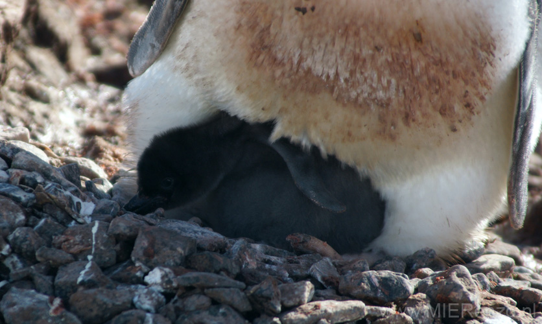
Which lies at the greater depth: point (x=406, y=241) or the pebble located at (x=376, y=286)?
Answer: point (x=406, y=241)
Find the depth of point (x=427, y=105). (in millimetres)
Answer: 522
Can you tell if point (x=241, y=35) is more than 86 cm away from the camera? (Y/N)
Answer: N
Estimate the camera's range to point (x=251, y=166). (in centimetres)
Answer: 56.4
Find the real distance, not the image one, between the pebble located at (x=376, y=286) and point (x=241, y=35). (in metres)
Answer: 0.188
